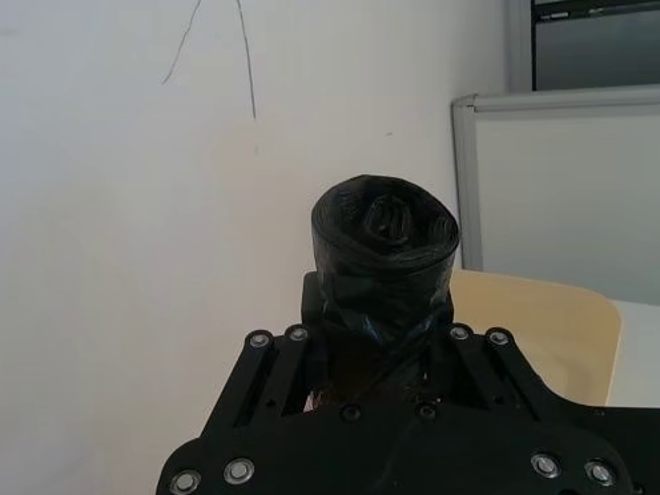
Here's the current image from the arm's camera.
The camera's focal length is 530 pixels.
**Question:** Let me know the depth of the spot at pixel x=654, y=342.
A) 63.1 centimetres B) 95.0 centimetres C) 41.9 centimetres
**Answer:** A) 63.1 centimetres

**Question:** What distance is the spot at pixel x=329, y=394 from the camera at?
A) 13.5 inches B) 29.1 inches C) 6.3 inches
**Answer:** C) 6.3 inches

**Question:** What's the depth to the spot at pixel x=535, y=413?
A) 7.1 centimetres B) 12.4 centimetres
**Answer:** B) 12.4 centimetres

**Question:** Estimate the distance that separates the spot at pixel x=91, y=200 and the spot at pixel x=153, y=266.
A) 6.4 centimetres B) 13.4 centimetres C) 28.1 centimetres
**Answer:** A) 6.4 centimetres

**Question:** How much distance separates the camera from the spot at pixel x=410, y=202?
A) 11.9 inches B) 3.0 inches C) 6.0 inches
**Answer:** C) 6.0 inches

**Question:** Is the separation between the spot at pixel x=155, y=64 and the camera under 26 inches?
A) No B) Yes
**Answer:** B) Yes

